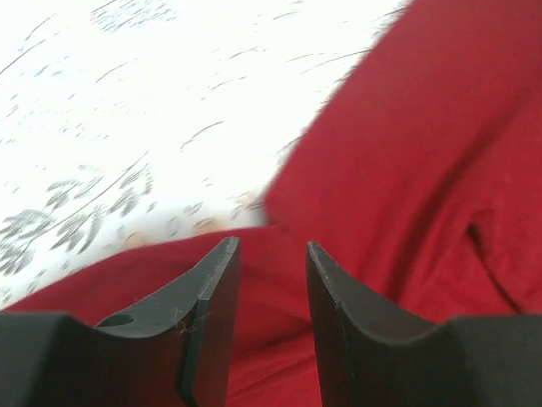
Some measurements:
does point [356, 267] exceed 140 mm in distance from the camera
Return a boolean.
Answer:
True
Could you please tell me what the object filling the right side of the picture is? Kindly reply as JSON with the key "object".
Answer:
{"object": "red cloth"}
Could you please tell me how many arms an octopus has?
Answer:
An octopus has eight arms.
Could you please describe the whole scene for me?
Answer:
Two dark gripper fingers reach in from the bottom of the view, over a piece of red cloth with soft folds. The cloth lies on a white surface printed with grey leaves, small dashes and some tan spots.
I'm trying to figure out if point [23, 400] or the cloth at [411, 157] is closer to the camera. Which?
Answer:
Between point [23, 400] and the cloth at [411, 157], the lens is nearest to point [23, 400].
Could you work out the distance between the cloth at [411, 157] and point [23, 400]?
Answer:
The straight-line distance between the cloth at [411, 157] and point [23, 400] is 225 mm.
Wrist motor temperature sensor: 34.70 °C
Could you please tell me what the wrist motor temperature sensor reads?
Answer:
The wrist motor temperature sensor reads 34.70 °C.
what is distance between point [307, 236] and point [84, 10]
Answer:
From point [307, 236] to point [84, 10] it is 164 mm.
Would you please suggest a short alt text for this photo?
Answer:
Black gripper above crumpled red cloth
